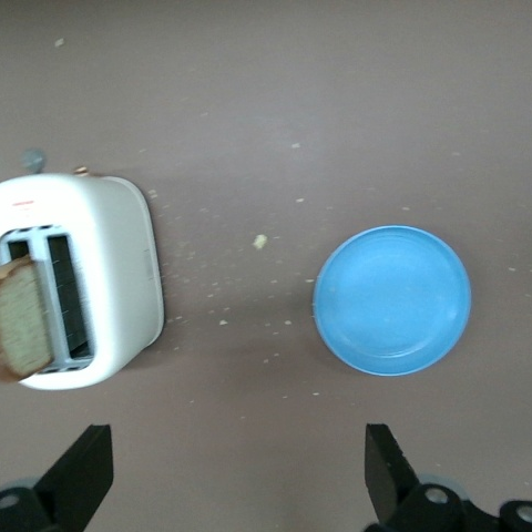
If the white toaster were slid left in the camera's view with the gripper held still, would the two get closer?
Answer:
no
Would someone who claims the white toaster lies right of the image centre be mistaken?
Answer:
yes
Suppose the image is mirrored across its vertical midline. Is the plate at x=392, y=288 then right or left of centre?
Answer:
left
